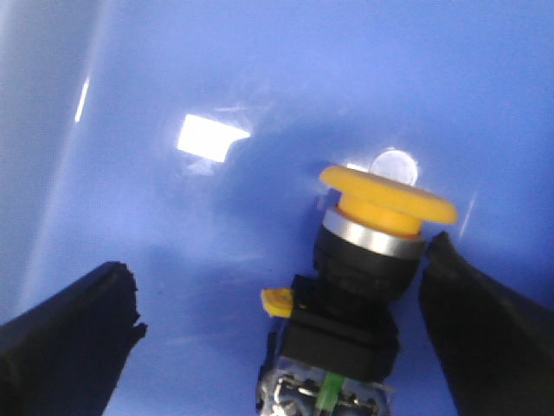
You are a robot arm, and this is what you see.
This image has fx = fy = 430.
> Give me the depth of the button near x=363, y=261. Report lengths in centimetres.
~11.6cm.
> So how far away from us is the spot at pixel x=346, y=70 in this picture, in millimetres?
~138mm.
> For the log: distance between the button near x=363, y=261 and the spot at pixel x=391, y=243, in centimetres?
~0.9cm.
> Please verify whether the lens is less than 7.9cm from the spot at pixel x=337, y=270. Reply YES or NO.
NO.
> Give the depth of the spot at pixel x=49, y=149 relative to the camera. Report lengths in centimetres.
~12.5cm.
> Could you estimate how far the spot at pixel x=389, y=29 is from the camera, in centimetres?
~13.7cm.
